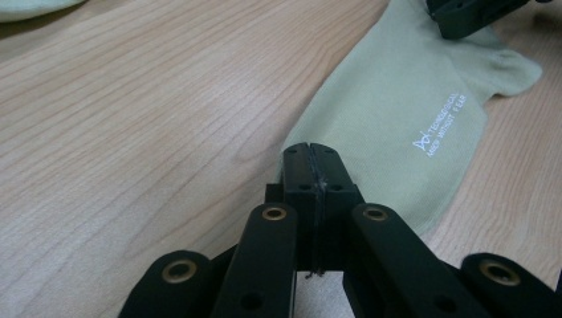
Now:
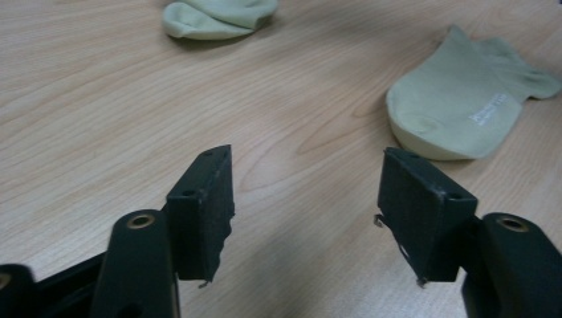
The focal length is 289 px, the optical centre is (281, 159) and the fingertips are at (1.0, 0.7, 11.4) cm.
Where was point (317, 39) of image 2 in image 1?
[198, 9]
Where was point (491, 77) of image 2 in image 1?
[445, 66]
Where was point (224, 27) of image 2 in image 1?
out of view
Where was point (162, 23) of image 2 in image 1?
out of view
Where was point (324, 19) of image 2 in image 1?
out of view
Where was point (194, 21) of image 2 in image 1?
out of view
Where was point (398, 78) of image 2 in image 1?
[318, 81]
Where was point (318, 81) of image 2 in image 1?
[188, 93]
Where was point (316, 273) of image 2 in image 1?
out of view
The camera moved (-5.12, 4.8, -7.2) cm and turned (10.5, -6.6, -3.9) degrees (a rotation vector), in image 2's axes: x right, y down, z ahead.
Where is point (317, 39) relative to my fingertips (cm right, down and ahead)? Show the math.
In image 1: (198, 9)
Lens distortion: small
Corrected for the turn = (198, 9) rotated by (-10.5, 6.6, 3.9) degrees = (245, 70)
Parallax in x = 245 - 317 = -72 px
Pixels from centre = 245 - 281 = -36 px
Depth = (focal length · move right - pixels from centre · move ahead) / parallax = (289 · (-5.12) - (-36) · (-7.2)) / (-72) = (-1479.68 - 259.2) / (-72) = -1738.88 / (-72) = 24.2 cm
Right of the camera = (x - centre x) · depth / focal length = (317 - 281) · 24.2 / 289 = 3.0 cm
Down from the camera = (y - centre y) · depth / focal length = (39 - 159) · 24.2 / 289 = -10.0 cm
Offset = (right, down, depth) - fingertips = (3.0, -10.0, 24.2) - (1.0, 0.7, 11.4) = (2.0, -10.7, 12.8) cm
Between the fingers? no
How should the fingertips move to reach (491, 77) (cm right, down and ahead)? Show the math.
In image 1: (445, 66)
Lens distortion: small
Corrected for the turn = (445, 66) rotated by (-10.5, 6.6, 3.9) degrees = (489, 130)
Parallax in y = 130 - 77 = 53 px
Pixels from centre = 130 - 159 = -29 px
Depth = (focal length · move down - pixels from centre · move ahead) / parallax = (289 · 4.8 - (-29) · (-7.2)) / 53 = (1387.2 - 208.8) / 53 = 1178.4 / 53 = 22.2 cm
Right of the camera ≈ 16.3 cm
Down from the camera ≈ -6.4 cm
Offset = (right, down, depth) - fingertips = (16.3, -6.4, 22.2) - (1.0, 0.7, 11.4) = (15.3, -7.1, 10.8) cm
Between the fingers? no
